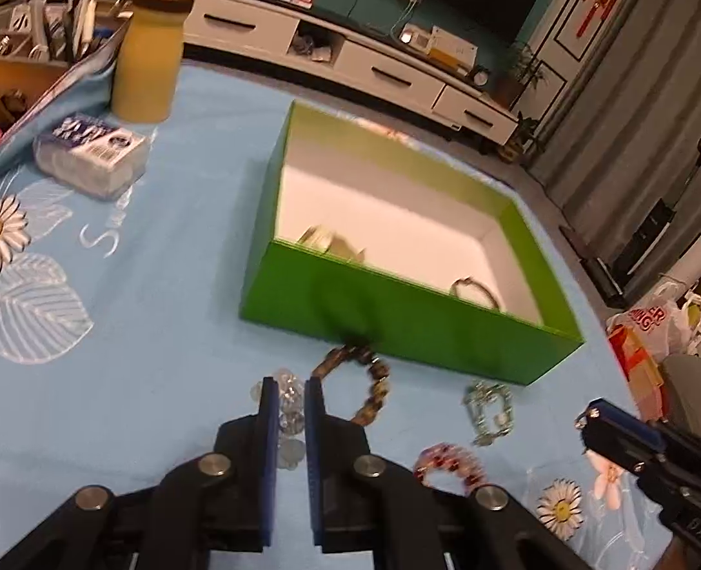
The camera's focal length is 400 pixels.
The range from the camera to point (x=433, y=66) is 183.1 centimeters.
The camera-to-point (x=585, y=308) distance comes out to 54.0 centimeters.
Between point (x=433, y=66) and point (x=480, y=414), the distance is 200.4 centimeters.
